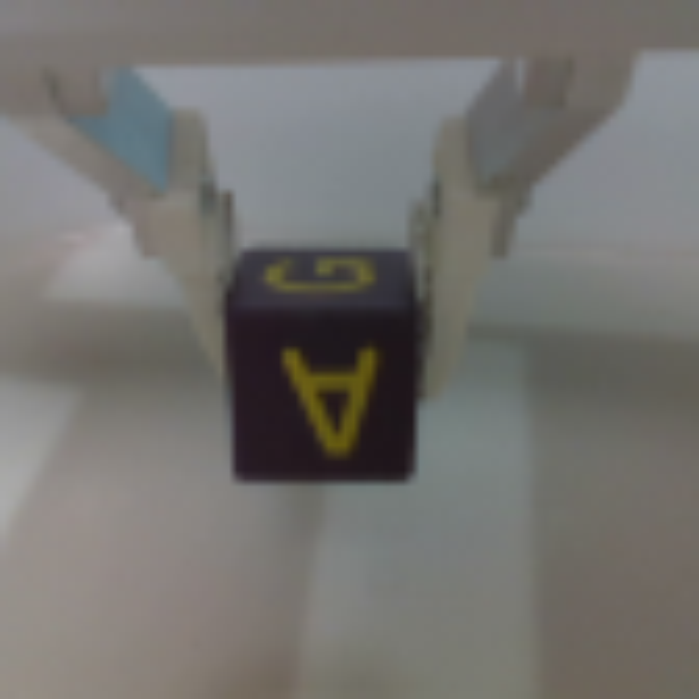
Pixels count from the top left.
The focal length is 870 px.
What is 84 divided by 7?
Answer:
84 divided by 7 is 12.
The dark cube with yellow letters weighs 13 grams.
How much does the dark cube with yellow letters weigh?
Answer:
It weighs 13 grams.
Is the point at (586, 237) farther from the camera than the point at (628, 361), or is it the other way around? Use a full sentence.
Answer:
Comparing how far the point at (586, 237) and the point at (628, 361) are from the camera, the farther is the point at (586, 237).
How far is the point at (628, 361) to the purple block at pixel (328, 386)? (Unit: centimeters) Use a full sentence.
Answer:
Measured in 3D, the distance from the point at (628, 361) to the purple block at pixel (328, 386) is 11.8 cm.
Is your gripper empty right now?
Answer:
No, it isn't.
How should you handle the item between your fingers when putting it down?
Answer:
Lower it until it rests flat on a surface, then open the fingers slowly so it doesn't tip.
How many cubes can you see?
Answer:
I can see one cube.
